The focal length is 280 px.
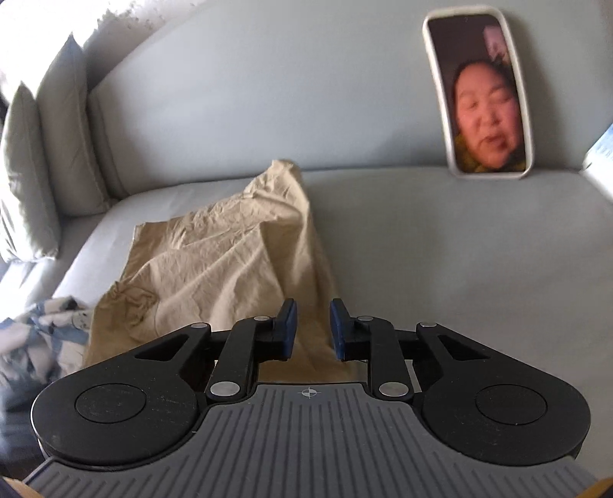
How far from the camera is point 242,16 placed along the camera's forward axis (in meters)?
0.254

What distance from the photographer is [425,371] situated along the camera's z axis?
0.074 meters

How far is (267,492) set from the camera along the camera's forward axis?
3.2 cm

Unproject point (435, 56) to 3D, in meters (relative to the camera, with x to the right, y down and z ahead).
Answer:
(0.104, -0.158, 0.194)

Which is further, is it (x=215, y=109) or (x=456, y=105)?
(x=215, y=109)

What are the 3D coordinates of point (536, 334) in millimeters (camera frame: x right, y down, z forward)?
(137, 56, 132)

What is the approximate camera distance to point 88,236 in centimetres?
50.4

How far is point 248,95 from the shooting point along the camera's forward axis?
30.7cm

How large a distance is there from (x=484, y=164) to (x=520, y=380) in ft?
0.697

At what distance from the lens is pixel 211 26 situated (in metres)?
0.274

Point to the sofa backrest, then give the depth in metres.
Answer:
[268,88], 0.292 metres

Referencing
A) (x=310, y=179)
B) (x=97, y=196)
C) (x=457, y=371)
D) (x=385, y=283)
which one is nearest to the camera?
(x=457, y=371)

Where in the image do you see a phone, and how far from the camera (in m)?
(479,96), 0.190 m

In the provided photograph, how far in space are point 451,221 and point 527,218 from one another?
0.065 metres

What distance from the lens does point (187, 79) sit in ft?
1.079

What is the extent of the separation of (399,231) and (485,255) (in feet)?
0.225

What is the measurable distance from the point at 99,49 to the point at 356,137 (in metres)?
0.671

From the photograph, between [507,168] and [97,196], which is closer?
[507,168]

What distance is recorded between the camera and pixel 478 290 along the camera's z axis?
166 mm
